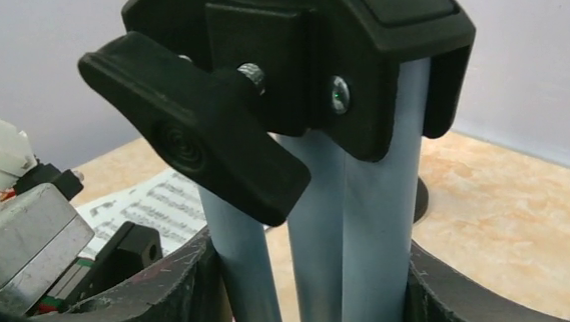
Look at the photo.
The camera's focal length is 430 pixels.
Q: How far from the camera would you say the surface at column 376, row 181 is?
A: Around 7.4 cm.
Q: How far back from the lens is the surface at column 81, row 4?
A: Around 66.9 cm.
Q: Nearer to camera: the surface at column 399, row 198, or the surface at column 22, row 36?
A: The surface at column 399, row 198.
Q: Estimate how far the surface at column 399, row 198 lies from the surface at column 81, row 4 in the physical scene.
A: Around 71.7 cm.
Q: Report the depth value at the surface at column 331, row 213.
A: Around 8.9 cm.
